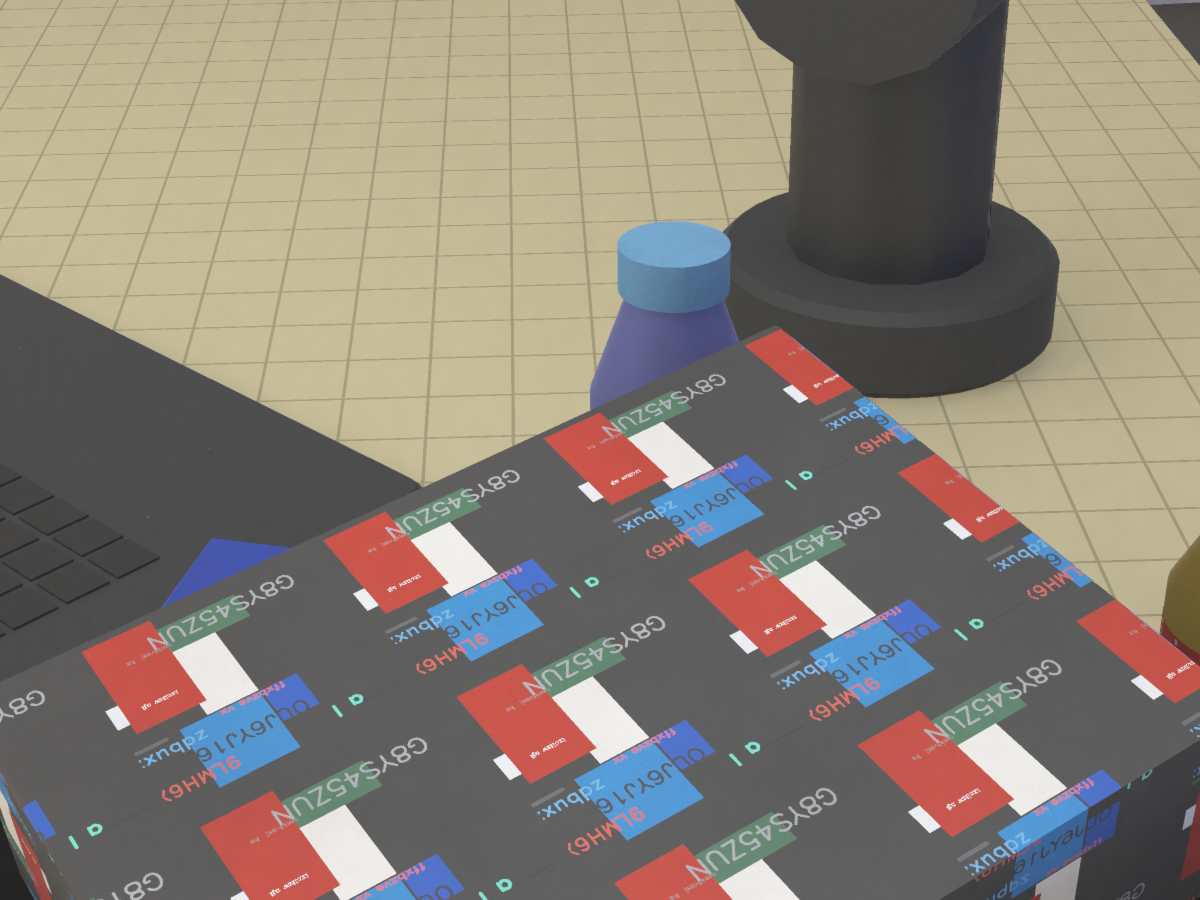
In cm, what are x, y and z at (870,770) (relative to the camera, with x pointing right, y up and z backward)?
(5.3, -6.2, -42.2)

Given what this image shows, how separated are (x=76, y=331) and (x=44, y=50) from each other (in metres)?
0.37

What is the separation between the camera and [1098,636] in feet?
1.46

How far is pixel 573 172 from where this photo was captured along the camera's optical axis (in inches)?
38.96

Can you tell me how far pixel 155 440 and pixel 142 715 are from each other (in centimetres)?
32.0

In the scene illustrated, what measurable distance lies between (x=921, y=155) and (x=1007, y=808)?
40.3 cm

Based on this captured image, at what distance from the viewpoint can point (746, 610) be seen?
0.46 m

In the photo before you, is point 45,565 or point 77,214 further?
point 77,214

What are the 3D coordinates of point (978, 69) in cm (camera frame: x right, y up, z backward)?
(13.4, 13.5, -76.9)

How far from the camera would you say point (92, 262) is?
2.982 ft

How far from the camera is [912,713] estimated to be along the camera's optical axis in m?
0.43

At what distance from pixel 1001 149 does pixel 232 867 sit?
68.7cm

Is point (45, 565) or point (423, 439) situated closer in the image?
point (45, 565)

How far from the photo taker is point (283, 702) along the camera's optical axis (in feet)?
1.45

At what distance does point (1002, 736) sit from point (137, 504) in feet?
1.22

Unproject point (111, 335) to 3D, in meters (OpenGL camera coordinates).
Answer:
(-0.185, 0.043, -0.822)

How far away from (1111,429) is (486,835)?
1.389ft

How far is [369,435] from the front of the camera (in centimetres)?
77.7

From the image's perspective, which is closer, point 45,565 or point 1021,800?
point 1021,800

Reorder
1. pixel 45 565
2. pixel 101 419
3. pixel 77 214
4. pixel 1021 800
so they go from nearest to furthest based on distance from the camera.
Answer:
pixel 1021 800 < pixel 45 565 < pixel 101 419 < pixel 77 214

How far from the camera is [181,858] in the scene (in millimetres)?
413

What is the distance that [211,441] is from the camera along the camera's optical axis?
0.75m

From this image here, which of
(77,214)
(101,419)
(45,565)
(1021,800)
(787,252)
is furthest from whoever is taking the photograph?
(77,214)
